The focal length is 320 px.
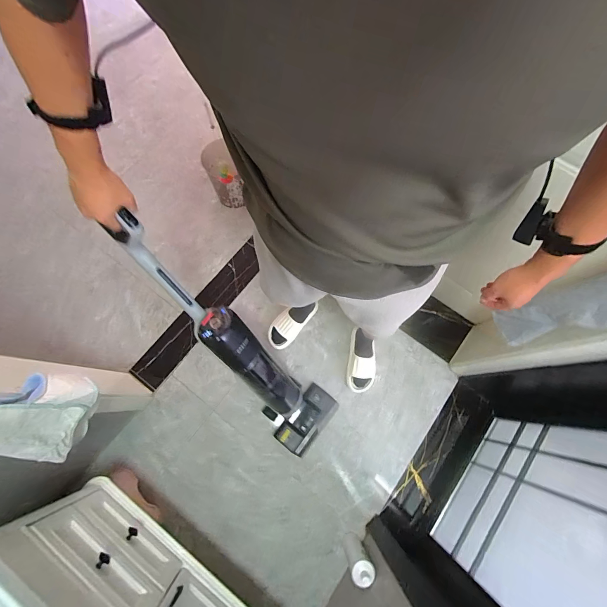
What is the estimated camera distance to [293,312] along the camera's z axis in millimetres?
1492

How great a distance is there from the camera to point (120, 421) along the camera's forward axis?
1.384 m

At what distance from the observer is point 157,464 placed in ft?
4.613

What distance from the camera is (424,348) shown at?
150.0 centimetres

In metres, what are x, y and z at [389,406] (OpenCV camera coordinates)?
(0.388, 0.464, 1.428)

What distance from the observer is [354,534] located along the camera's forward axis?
1.275 metres

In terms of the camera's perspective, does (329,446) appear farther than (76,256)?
No

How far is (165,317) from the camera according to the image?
1.555 metres

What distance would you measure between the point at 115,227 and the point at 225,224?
44.84 inches

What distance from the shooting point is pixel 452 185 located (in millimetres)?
242

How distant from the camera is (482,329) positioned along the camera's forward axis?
4.845ft

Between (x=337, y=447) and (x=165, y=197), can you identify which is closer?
(x=337, y=447)

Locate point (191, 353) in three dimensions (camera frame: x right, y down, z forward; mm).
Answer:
(-532, 236, 1497)

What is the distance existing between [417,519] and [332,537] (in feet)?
1.192

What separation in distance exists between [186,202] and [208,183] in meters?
0.167

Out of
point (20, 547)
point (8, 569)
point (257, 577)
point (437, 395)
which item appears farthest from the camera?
point (437, 395)

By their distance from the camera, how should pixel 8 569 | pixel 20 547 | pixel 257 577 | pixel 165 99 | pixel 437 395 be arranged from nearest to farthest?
pixel 8 569, pixel 20 547, pixel 257 577, pixel 437 395, pixel 165 99

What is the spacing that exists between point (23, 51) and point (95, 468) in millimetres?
1471

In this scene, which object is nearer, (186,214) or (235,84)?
(235,84)

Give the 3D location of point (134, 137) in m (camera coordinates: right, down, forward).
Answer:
(-0.932, -0.918, 1.744)

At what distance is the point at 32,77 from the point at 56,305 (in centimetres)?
151.2

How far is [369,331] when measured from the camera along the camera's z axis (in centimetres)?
92.4

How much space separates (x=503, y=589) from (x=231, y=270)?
4.914 ft
